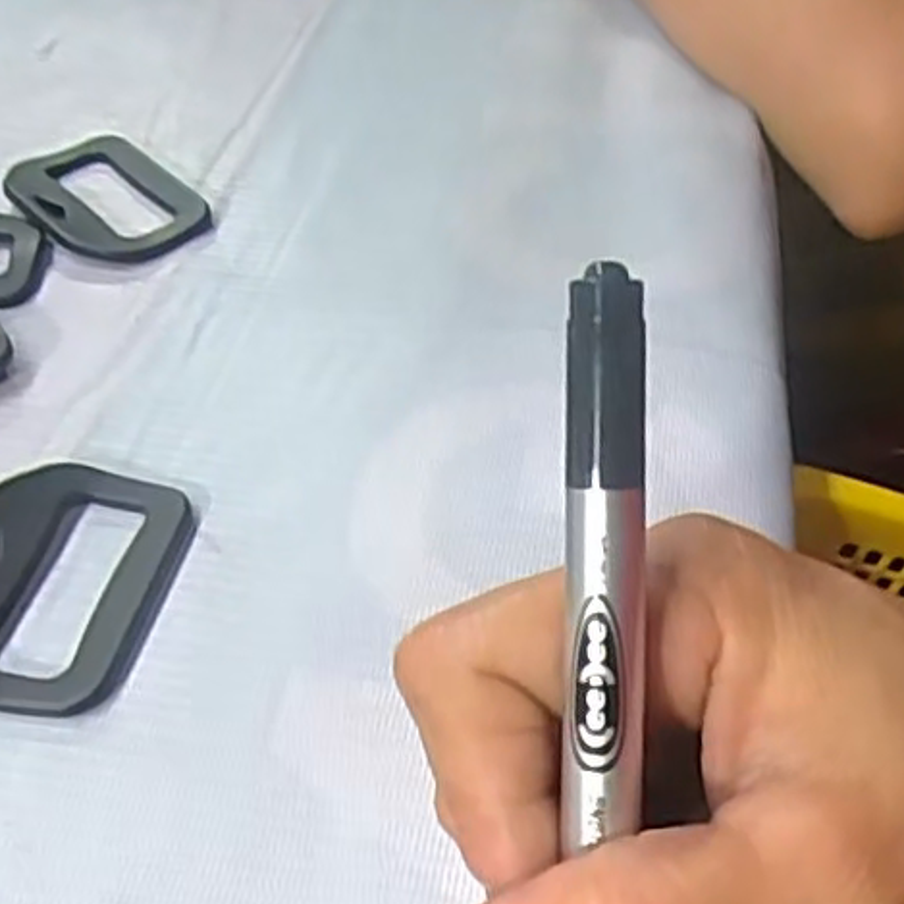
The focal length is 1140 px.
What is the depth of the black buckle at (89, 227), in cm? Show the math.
Endpoints: (4, 179), (212, 224)
True size: about 6.1 cm
Size in the image = sqrt((212 - 4)^2 + (224 - 179)^2) = 213 px
Depth = focal length * true size / size in the image = 1140 * 6.1 / 213 = 32.6 cm
